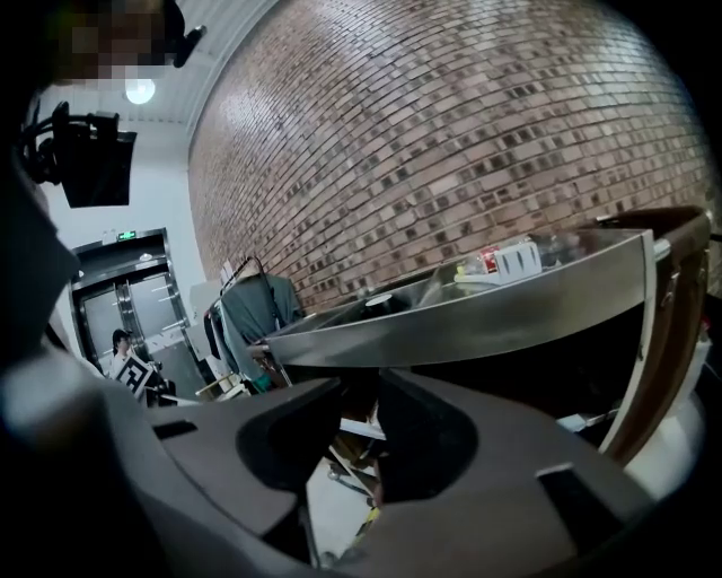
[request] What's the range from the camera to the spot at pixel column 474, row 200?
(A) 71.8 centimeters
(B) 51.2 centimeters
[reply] B
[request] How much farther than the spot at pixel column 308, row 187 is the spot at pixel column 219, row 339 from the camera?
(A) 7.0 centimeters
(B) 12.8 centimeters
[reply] B
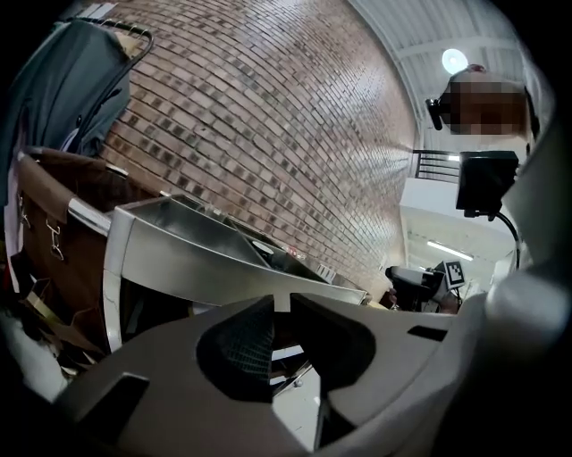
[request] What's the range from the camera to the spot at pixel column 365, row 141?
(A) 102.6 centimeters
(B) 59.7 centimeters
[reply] A
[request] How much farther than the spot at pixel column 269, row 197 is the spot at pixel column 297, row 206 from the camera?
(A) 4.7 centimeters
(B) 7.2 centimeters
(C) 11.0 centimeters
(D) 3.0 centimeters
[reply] C
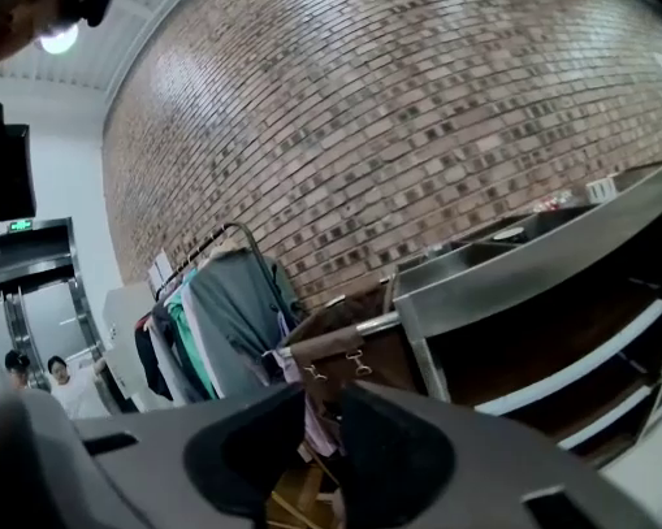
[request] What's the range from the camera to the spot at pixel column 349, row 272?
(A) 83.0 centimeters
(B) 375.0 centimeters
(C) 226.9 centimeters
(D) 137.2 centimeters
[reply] A
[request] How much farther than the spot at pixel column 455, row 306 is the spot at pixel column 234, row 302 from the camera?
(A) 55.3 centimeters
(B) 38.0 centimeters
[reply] B
